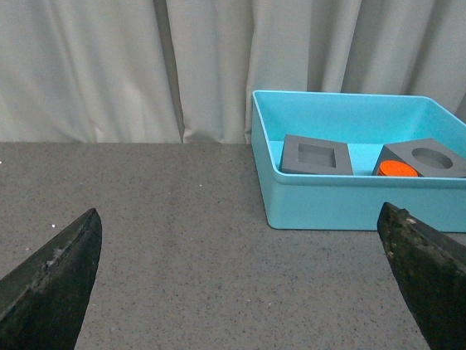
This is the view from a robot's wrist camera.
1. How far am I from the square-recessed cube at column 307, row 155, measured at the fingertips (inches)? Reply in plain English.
About 15.5 inches from the square-recessed cube at column 307, row 155.
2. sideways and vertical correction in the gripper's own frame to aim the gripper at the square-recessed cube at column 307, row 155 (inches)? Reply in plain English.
It's 5.4 inches to the right and 6.6 inches down.
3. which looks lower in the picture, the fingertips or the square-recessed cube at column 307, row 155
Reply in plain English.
In the picture, the fingertips appear lower than the square-recessed cube at column 307, row 155.
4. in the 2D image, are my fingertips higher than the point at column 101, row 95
No.
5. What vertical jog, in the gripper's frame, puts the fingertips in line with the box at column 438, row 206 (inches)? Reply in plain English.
The gripper's vertical error to the box at column 438, row 206, expressed in its own frame, is 7.8 inches down.
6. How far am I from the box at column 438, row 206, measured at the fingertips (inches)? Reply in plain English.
About 16.9 inches from the box at column 438, row 206.
